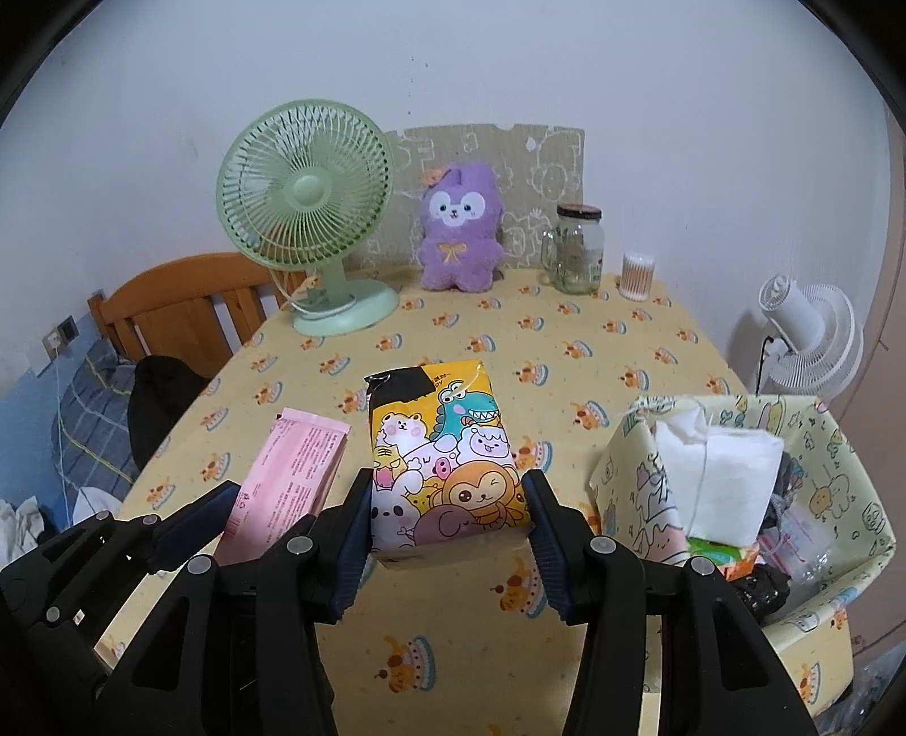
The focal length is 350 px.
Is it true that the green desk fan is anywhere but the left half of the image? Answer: no
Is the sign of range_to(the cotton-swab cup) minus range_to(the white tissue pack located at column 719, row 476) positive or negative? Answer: positive
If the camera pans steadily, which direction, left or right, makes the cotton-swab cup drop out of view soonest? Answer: left
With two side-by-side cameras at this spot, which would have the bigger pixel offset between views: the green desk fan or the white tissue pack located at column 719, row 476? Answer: the white tissue pack
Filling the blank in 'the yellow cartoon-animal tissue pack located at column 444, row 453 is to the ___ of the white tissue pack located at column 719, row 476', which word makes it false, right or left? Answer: right
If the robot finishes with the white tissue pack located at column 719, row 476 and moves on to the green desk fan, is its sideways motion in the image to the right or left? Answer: left
